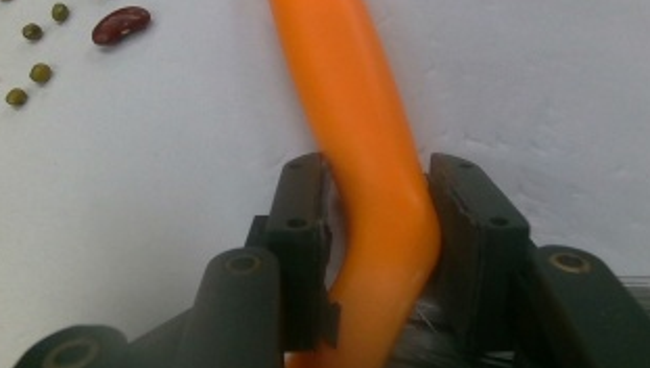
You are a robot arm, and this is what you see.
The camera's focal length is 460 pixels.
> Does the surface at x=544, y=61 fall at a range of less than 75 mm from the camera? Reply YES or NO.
NO.
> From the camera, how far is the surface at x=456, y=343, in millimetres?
Approximately 83 mm.
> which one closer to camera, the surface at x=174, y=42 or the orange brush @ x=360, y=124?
The orange brush @ x=360, y=124.
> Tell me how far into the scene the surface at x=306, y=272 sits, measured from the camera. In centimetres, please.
Approximately 7.1 cm.
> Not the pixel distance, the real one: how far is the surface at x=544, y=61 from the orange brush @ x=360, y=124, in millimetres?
Approximately 65 mm.
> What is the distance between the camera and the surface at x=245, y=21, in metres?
Approximately 0.132 m.
